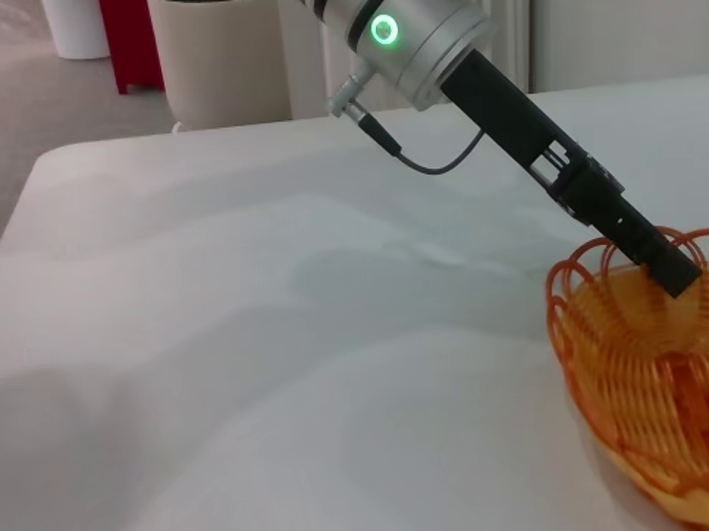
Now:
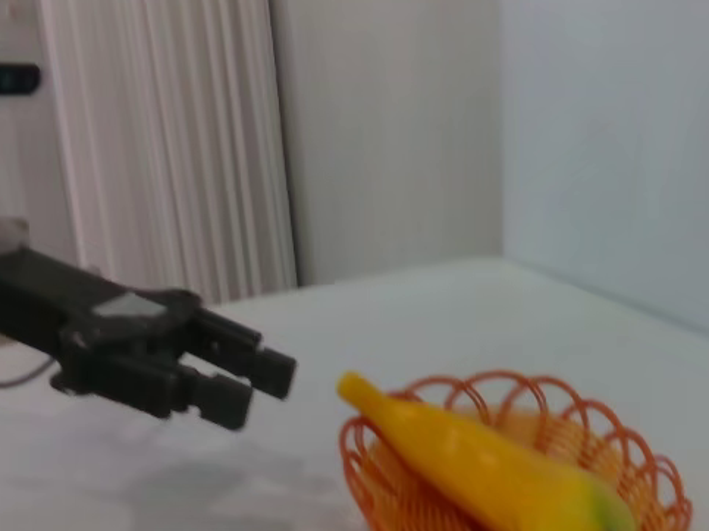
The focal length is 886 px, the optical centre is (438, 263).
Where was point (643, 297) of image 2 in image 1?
out of view
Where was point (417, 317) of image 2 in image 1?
[650, 141]
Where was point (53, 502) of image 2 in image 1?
[286, 289]
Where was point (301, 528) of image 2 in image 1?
[503, 354]
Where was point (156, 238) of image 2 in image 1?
hidden
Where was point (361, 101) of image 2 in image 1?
out of view
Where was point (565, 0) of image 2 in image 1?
out of view
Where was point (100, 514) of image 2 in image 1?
[325, 308]
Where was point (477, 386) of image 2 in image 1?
[703, 229]
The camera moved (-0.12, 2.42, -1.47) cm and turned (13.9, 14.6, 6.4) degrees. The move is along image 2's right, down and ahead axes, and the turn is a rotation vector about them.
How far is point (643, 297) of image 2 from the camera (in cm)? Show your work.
Match in image 1: out of view, so can't triangulate
Depth by eye ≈ 68.0 cm
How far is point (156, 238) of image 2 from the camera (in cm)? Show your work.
Match in image 1: hidden, so can't triangulate
Depth by eye ≈ 151.2 cm
